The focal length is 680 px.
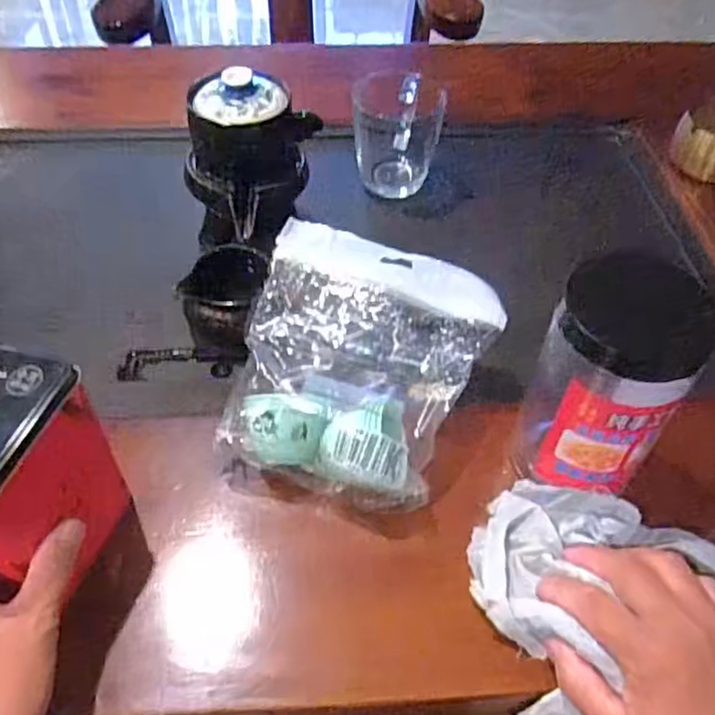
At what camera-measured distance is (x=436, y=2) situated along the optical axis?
1173mm

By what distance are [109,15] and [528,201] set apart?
0.85 meters

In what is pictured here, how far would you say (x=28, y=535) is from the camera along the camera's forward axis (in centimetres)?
34.5

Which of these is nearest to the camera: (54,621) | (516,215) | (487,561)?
(54,621)

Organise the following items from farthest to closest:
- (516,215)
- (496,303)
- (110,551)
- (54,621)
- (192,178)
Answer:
(110,551)
(516,215)
(192,178)
(496,303)
(54,621)

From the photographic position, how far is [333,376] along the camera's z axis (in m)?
0.45

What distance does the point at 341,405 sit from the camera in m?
0.44

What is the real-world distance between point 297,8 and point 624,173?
106.0 cm

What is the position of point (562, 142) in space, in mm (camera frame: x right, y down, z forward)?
(229, -240, 756)

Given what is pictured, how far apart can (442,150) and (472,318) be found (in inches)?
12.94

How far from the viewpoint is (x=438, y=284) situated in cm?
49.2

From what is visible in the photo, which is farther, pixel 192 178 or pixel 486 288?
pixel 192 178

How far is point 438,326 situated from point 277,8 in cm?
129.9

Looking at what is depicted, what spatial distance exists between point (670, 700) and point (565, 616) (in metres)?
0.06

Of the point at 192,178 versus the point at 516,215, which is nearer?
the point at 192,178

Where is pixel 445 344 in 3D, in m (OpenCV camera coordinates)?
(0.062, -0.009, 0.473)

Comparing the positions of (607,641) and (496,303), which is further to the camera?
(496,303)

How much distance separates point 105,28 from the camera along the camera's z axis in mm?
1141

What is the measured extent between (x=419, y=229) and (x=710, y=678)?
45.8cm

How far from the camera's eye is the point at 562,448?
0.41m

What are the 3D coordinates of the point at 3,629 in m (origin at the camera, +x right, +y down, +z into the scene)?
(-0.167, 0.129, 0.319)

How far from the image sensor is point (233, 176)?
554mm

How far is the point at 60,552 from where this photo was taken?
1.151 ft
